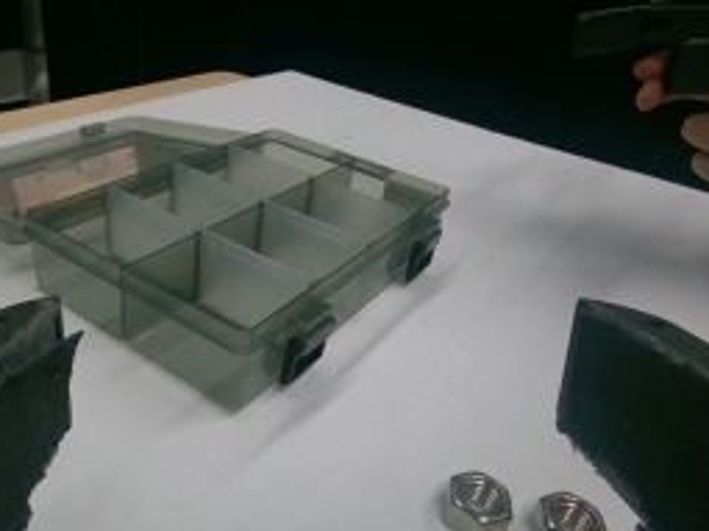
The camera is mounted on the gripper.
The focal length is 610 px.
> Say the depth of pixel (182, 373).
24.2 centimetres.
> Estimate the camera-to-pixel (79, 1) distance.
156.8 centimetres.
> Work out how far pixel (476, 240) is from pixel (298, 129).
20.6 centimetres.
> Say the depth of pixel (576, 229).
46.2 centimetres.
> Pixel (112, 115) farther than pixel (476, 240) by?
8.9 centimetres.
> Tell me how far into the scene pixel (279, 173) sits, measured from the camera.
36.1 centimetres.
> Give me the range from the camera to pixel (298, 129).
53.9 centimetres.
